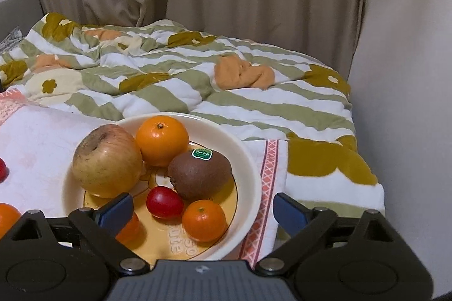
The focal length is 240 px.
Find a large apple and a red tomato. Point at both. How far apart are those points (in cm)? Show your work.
Large apple: pixel (107, 163), depth: about 19.1 cm
Red tomato: pixel (164, 202), depth: about 20.5 cm
Gap across the image: about 6.0 cm
Depth gap = 20.5 - 19.1 = 1.4 cm
Distance = sqrt(gap across the image^2 + depth gap^2) = sqrt(6.0^2 + 1.4^2) = 6.2 cm
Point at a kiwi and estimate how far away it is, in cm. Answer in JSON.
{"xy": [199, 173], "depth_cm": 21.4}
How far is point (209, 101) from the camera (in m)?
0.725
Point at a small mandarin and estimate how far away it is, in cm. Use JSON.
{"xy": [204, 220], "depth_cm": 18.5}
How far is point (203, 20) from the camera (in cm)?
128.5
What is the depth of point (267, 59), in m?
0.954
